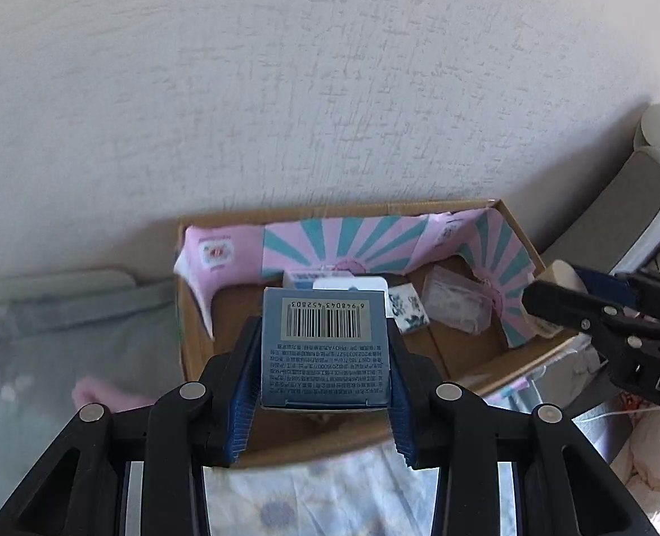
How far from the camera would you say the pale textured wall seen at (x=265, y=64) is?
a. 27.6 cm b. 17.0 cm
b.
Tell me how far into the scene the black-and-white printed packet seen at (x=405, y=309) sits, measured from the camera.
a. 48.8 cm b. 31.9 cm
b.
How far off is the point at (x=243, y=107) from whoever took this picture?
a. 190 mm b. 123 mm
a.
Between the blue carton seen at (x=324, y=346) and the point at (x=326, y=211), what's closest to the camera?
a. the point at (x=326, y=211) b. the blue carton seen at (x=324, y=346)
b.
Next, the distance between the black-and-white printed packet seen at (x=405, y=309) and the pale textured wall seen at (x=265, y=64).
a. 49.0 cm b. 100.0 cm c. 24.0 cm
c.
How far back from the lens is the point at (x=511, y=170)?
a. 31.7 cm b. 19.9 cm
a.
